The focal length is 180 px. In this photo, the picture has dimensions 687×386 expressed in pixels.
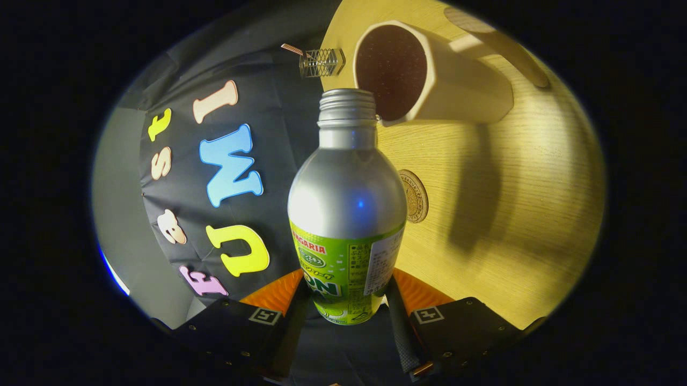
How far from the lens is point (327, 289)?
9.5 centimetres

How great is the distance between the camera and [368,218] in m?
0.07

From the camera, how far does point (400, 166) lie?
0.27 metres

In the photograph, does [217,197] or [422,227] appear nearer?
[422,227]

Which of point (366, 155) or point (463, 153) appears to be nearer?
point (366, 155)

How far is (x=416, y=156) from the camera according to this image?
0.23m

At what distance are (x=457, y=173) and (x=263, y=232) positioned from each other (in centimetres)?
71.5

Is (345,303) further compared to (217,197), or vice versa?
(217,197)

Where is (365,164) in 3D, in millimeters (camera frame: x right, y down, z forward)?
(7, -18, 75)

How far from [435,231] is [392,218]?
0.19 meters

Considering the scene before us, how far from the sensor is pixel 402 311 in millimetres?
72

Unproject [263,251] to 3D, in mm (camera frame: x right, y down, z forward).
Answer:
(-370, 255, 673)

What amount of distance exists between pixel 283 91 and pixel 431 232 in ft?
2.55

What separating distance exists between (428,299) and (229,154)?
2.623ft

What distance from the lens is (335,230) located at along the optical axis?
72mm

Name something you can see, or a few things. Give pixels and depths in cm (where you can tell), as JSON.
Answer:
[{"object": "cream cup", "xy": [429, 80], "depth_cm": 6.2}, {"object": "wooden table", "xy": [510, 214]}, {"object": "small clear faceted holder", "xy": [321, 62]}, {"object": "round brown coaster", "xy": [414, 196], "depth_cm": 25.0}, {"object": "bottle", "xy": [346, 214], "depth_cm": 7.0}]

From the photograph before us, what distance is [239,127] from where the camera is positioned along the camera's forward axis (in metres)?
0.57

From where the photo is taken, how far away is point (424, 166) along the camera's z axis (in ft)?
0.71
